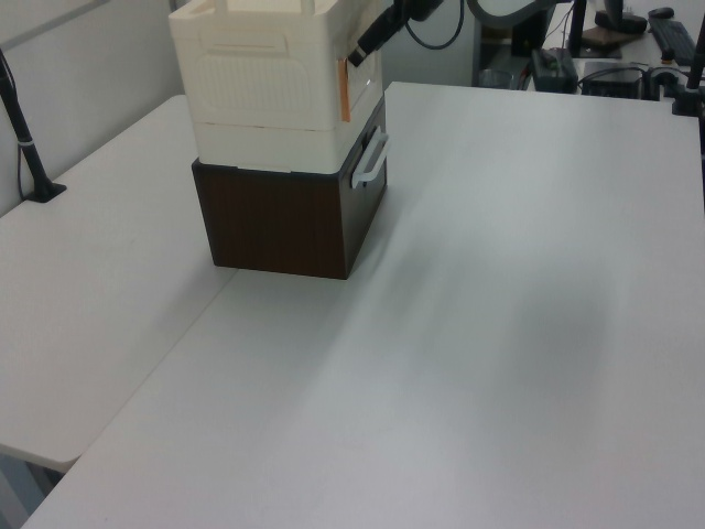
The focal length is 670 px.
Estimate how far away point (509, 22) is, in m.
0.88
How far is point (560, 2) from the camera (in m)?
0.84
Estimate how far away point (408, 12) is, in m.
1.01
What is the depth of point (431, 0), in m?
0.99
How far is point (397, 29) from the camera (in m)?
1.04
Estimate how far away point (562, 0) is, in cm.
83.9
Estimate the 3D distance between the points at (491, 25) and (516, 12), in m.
0.04
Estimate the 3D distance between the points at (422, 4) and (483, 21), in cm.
13.5
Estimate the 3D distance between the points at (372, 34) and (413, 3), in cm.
7.4
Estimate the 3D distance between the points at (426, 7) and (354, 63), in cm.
14.2
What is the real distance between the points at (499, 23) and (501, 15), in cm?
1.6
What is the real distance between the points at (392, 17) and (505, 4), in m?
0.22
